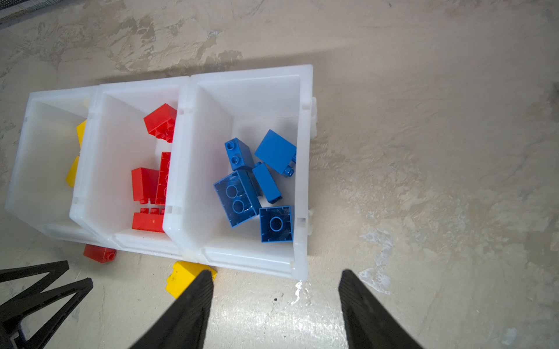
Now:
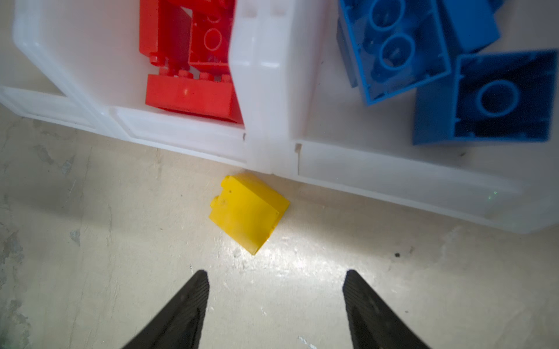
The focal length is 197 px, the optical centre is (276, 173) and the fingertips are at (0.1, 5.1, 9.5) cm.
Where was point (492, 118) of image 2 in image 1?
[276, 232]
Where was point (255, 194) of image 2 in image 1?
[190, 273]
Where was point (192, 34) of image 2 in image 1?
[158, 189]
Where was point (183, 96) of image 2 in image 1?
[152, 223]
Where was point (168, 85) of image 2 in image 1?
[144, 218]
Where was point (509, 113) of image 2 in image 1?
[281, 229]
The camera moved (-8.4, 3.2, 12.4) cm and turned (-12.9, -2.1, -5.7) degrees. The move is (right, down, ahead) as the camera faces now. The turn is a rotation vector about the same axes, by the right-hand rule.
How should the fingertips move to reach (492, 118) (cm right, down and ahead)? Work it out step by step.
Same point in image 1: (276, 232)
Lens distortion: small
With the camera's turn undone = (276, 232) rotated by (12.9, 2.1, 5.7) degrees = (280, 186)
Disparity in x = 280 - 492 = -212 px
Pixels from centre = 280 - 276 = 4 px
Depth = (focal length × move right - pixels from centre × move ahead) / disparity = (197 × (-8.4) - 4 × 12.4) / (-212) = (-1654.8 - 49.6) / (-212) = -1704.4 / (-212) = 8.0 cm
Right of the camera ≈ 8.9 cm
Down from the camera ≈ -2.1 cm
From the fingertips = (right, down, depth) - fingertips = (8.9, -2.1, 8.0) - (0.1, 5.1, 9.5) = (8.8, -7.2, -1.5) cm
Between the fingers? no
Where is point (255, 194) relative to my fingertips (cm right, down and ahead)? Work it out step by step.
Same point in image 1: (190, 273)
Lens distortion: small
With the camera's turn undone = (190, 273) rotated by (12.9, 2.1, 5.7) degrees = (198, 214)
Disparity in x = 198 - 255 = -57 px
Pixels from centre = 198 - 276 = -78 px
Depth = (focal length × move right - pixels from centre × move ahead) / disparity = (197 × (-8.4) - (-78) × 12.4) / (-57) = (-1654.8 - (-967.2)) / (-57) = -687.6 / (-57) = 12.1 cm
Right of the camera = (x - centre x) × depth / focal length = (255 - 276) × 12.1 / 197 = -1.3 cm
Down from the camera = (y - centre y) × depth / focal length = (194 - 173) × 12.1 / 197 = 1.3 cm
From the fingertips = (right, down, depth) - fingertips = (-1.3, 1.3, 12.1) - (0.1, 5.1, 9.5) = (-1.4, -3.8, 2.6) cm
Between the fingers? no
